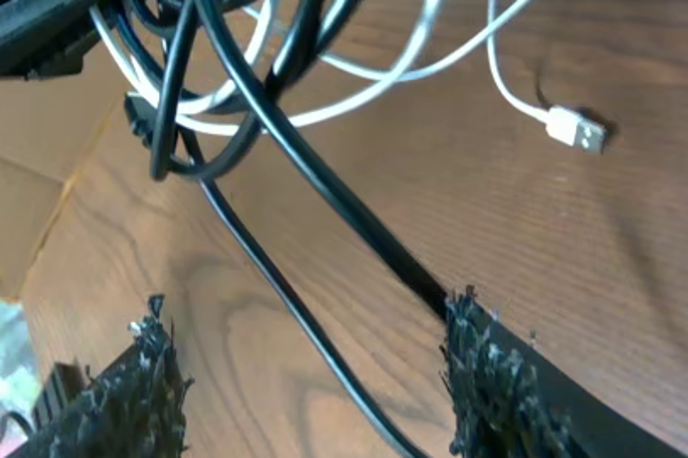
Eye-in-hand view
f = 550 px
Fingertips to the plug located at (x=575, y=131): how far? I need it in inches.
8.5 inches

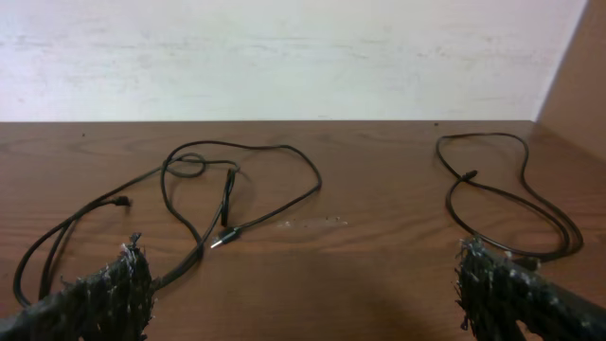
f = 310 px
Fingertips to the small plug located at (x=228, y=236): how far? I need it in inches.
10.0 inches

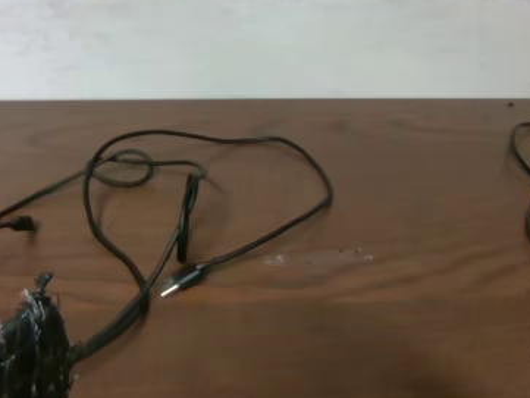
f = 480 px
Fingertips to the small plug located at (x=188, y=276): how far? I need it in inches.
10.1 inches

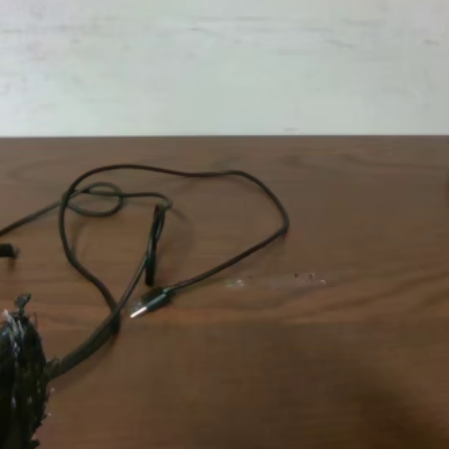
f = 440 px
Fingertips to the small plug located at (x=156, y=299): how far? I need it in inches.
10.1 inches

